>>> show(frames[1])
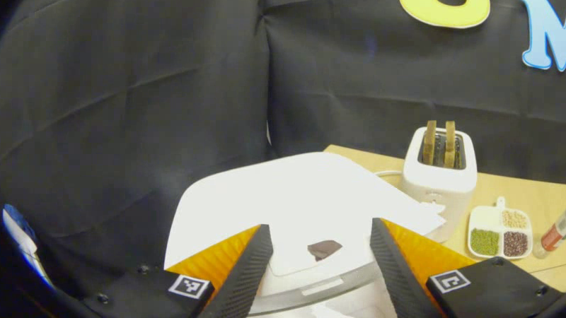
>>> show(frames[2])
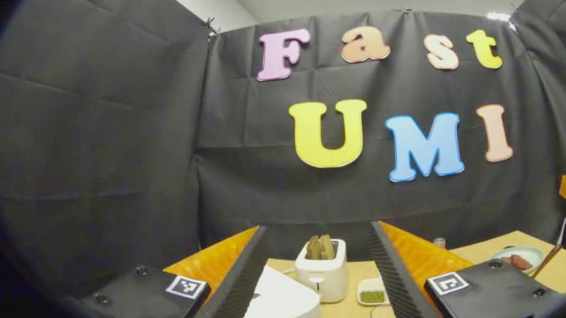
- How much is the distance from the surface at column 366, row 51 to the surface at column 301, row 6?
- 2.005 metres.
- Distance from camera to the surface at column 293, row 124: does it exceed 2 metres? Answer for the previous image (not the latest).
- No.
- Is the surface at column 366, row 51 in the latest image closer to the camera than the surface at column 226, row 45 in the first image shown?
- No.
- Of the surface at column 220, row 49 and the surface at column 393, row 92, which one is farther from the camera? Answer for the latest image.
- The surface at column 220, row 49.
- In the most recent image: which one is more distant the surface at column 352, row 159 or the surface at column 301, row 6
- The surface at column 301, row 6.
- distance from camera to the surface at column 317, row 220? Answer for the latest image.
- 0.799 metres.
